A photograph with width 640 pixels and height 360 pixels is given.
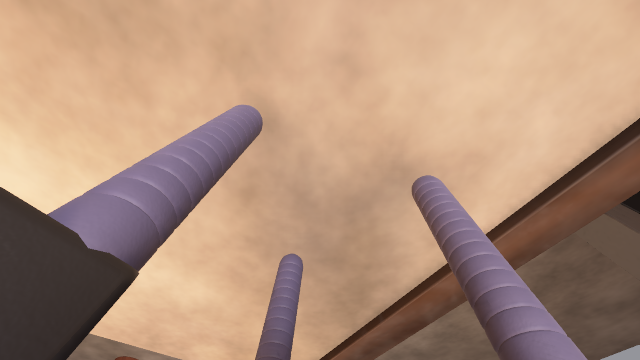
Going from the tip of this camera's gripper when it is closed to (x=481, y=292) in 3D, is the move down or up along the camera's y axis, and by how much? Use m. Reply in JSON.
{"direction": "down", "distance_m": 0.025}

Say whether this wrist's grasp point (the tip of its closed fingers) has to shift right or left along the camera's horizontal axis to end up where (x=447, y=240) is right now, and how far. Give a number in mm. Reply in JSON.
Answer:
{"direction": "right", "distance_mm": 48}

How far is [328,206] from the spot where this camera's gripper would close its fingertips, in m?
0.049

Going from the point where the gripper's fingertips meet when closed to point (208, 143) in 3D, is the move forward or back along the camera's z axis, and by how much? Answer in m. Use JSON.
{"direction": "back", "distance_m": 0.071}

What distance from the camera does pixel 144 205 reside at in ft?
0.146

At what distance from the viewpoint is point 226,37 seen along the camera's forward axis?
0.131m

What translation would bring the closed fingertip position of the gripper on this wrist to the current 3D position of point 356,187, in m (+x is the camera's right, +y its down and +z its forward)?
(0.027, -0.003, 0.037)

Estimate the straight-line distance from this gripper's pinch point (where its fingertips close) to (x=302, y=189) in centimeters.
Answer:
4.2

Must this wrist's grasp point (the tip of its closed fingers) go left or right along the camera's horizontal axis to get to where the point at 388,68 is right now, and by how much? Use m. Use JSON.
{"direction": "right", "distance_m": 0.039}

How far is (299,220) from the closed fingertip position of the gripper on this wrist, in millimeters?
63

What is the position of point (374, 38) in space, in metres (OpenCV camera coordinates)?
(0.031, -0.079, 0.130)

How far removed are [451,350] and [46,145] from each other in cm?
288.0

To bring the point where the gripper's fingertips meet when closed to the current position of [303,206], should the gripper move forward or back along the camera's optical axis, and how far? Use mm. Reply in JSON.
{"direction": "forward", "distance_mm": 47}

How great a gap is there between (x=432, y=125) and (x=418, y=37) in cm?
5.3

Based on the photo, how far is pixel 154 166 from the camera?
0.052m

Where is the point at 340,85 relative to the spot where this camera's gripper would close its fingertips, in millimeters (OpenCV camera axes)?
(11, -67, 2)

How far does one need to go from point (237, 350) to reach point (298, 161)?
289 mm

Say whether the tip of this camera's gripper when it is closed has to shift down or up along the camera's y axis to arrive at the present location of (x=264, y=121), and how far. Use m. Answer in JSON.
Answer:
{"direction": "up", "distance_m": 0.047}

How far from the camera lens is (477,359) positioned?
219.1cm

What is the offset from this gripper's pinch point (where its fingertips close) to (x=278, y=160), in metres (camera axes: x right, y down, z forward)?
(-0.031, -0.023, 0.027)
